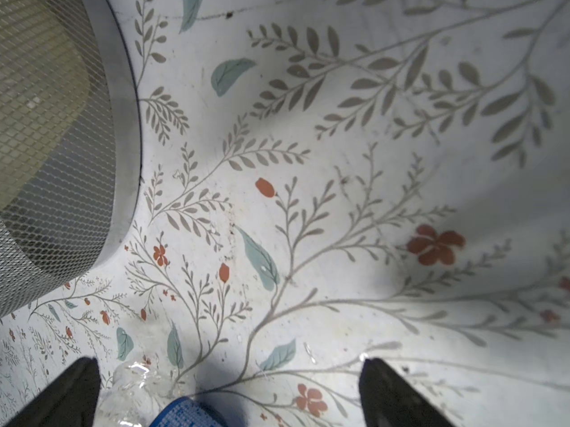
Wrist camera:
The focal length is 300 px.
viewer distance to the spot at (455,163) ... 10.2 cm
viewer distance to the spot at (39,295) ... 16.3 cm
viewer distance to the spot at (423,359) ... 12.1 cm
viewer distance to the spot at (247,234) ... 14.1 cm
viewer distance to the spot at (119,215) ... 16.2 cm
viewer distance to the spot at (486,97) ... 9.5 cm
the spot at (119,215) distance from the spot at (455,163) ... 16.0 cm
